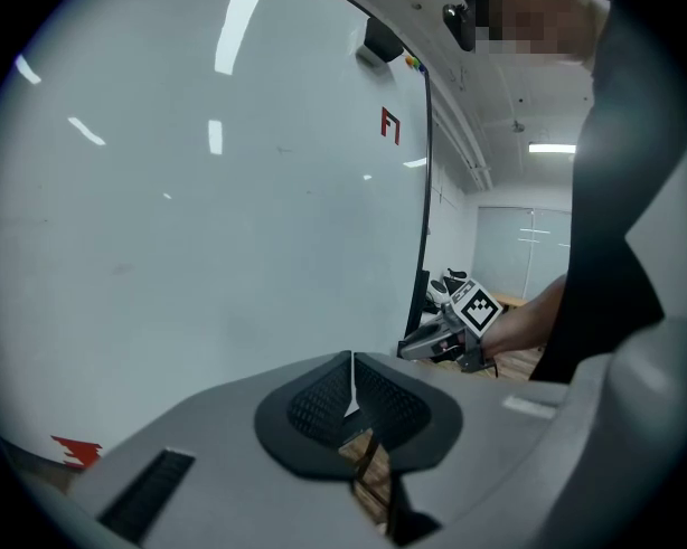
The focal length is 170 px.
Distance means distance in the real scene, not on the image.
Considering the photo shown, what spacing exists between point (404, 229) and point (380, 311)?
0.154 m

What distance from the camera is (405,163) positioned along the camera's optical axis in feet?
0.849

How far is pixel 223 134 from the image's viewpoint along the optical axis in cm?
10.4

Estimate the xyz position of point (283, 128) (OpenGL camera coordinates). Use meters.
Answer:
(-0.062, 0.149, -0.134)

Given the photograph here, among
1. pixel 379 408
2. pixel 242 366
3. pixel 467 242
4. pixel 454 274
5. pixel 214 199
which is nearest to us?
pixel 379 408

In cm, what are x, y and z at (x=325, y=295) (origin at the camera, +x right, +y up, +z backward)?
(-2.3, -2.7, -20.9)

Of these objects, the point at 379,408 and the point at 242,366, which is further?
the point at 242,366

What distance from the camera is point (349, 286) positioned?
0.232m

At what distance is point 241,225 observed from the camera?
136 mm

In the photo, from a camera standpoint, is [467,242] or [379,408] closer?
[379,408]

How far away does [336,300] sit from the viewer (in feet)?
0.728

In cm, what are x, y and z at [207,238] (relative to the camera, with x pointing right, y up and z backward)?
(-11.6, 3.0, -12.0)

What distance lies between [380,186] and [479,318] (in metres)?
0.264

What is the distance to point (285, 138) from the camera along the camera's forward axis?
138 millimetres

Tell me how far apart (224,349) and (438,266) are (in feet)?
9.188

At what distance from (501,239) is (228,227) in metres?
3.878

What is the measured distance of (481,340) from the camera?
0.741 ft

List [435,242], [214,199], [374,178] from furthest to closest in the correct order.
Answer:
1. [435,242]
2. [374,178]
3. [214,199]

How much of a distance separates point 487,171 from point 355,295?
3.393 m

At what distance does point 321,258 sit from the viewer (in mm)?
196

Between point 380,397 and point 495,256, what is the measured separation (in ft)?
12.447

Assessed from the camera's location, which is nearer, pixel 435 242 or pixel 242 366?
pixel 242 366

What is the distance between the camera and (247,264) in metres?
0.146
